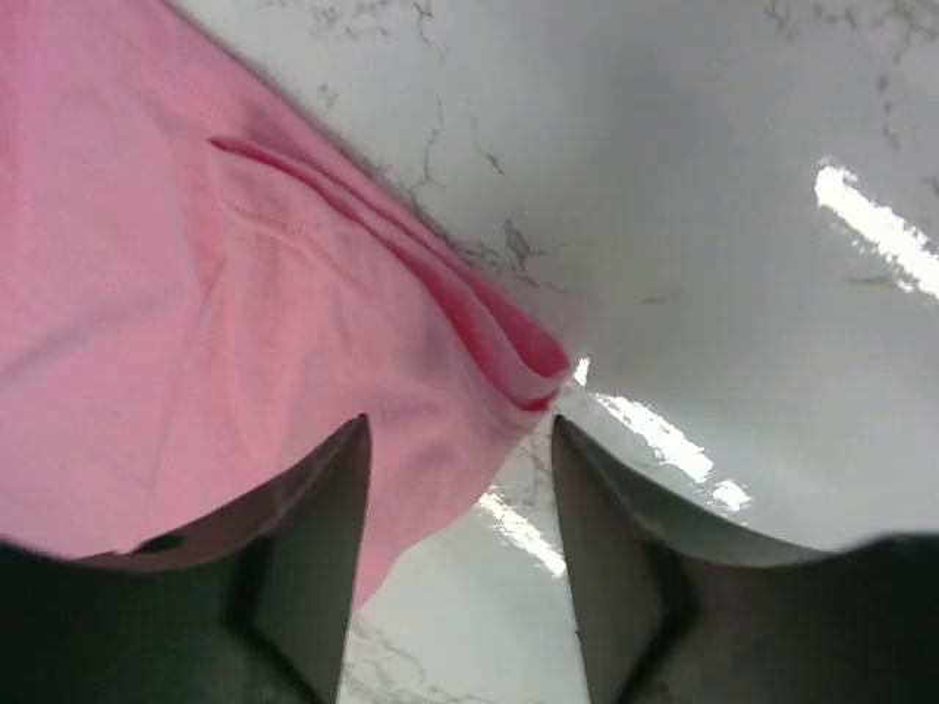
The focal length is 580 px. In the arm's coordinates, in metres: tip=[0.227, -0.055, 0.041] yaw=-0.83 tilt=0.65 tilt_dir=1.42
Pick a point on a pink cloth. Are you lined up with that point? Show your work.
Pink cloth: at (216, 294)
Spot straight below the gripper: (495, 396)
Error right in the picture ≈ -0.110 m
Error up in the picture ≈ 0.017 m
Picture right, in the arm's axes = (cos(yaw), sin(yaw)) = (cos(-0.83), sin(-0.83)) = (0.675, -0.738)
Picture up, in the arm's axes = (-sin(yaw), cos(yaw)) = (0.738, 0.675)
Move = error right × picture right + error up × picture up = -0.110 × (0.675, -0.738) + 0.017 × (0.738, 0.675) = (-0.062, 0.093) m
Target = tip + move = (0.227, -0.055) + (-0.062, 0.093) = (0.165, 0.038) m
Length of the move = √((-0.062)² + 0.093²) = 0.112 m
Lined up (within 0.02 m)? 0.112 ≥ 0.02, so no
